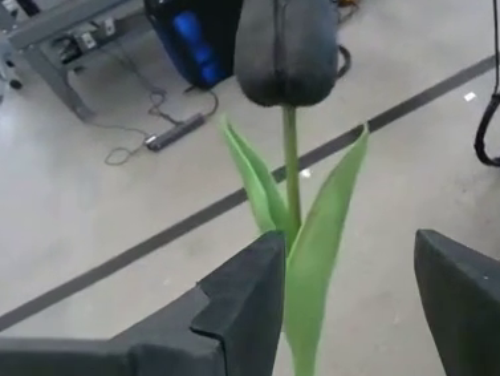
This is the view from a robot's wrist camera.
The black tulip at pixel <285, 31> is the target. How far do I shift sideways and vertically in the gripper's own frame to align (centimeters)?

Move 1.8 cm to the left and 5.4 cm up.

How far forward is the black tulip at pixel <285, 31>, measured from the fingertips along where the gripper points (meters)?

0.040 m more.

